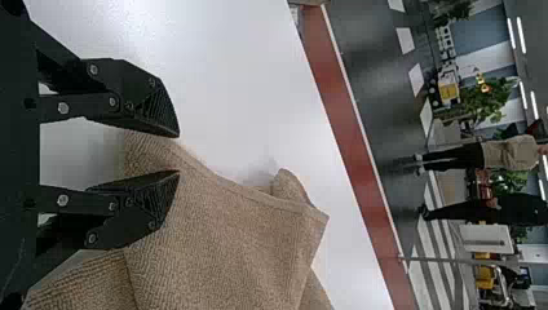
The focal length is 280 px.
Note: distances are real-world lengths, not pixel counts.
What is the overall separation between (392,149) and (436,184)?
2799 mm

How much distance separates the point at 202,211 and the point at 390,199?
3.460 m

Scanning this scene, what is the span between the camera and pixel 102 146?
195 mm

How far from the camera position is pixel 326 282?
37.4 cm

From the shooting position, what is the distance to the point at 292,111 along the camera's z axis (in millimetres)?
384

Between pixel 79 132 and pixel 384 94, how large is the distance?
14.014ft

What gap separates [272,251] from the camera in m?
0.264

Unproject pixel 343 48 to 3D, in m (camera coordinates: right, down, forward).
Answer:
(0.739, -1.131, 2.991)

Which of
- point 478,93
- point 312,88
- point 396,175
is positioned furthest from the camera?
point 478,93

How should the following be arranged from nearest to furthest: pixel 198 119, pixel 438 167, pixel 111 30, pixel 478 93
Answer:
1. pixel 111 30
2. pixel 198 119
3. pixel 438 167
4. pixel 478 93

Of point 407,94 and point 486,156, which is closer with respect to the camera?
point 486,156

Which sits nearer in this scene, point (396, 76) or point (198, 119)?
point (198, 119)

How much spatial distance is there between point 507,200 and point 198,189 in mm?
4856

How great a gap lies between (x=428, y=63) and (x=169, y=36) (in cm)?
1031.4

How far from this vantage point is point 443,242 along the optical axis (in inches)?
209.19

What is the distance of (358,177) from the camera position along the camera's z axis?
104.16 inches

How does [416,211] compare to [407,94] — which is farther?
[407,94]

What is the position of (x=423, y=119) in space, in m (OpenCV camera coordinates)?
(3.390, -0.781, 6.333)

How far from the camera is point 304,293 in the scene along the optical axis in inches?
11.51

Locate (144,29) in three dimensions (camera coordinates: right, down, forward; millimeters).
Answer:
(-110, -105, 234)

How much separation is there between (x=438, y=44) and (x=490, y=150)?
34.325 feet

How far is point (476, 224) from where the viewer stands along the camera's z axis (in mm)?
6644

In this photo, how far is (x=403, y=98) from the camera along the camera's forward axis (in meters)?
5.062
